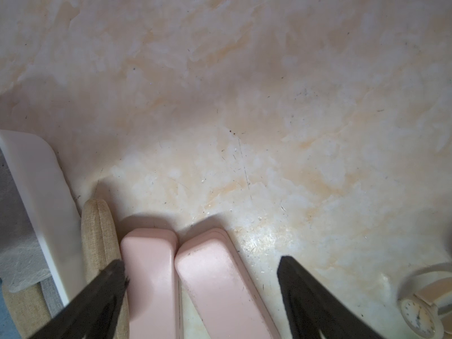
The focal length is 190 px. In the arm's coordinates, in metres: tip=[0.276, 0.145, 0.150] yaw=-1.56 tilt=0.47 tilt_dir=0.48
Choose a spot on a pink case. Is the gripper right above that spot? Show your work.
Pink case: at (216, 280)
Where the gripper would land: (227, 205)
Gap right in the picture ~ -0.008 m
Gap up in the picture ~ -0.075 m
Picture right, in the arm's axes = (cos(yaw), sin(yaw)) = (cos(-1.56), sin(-1.56)) = (0.011, -1.000)
Picture up, in the arm's axes = (-sin(yaw), cos(yaw)) = (1.000, 0.011)
Move = gap right * picture right + gap up * picture up = -0.008 * (0.011, -1.000) + (-0.075) * (1.000, 0.011) = (-0.075, 0.007) m
Goal = tip + move = (0.276, 0.145) + (-0.075, 0.007) = (0.201, 0.152) m
Distance to move = sqrt((-0.075)**2 + 0.007**2) = 0.075 m
Lined up (within 0.02 m)? 0.075 >= 0.02, so no
